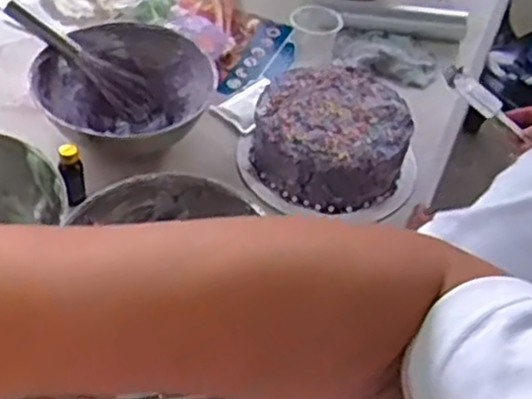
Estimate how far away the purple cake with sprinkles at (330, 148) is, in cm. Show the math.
Edges: (249, 134), (413, 133)
Actual size ≈ 22.2 cm
Size in the image = √((413 − 249)² + (134 − 133)²) = 164 px
Focal length ≈ 730 px
Distance from the camera = focal length × actual size ÷ size in the image = 730 × 22.2 ÷ 164 = 98.8 cm
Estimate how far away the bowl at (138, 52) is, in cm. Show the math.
Edges: (28, 85), (217, 85)
Actual size ≈ 26.5 cm
Size in the image = 217 − 28 = 189 px
Distance from the camera = focal length × actual size ÷ size in the image = 730 × 26.5 ÷ 189 = 102.4 cm
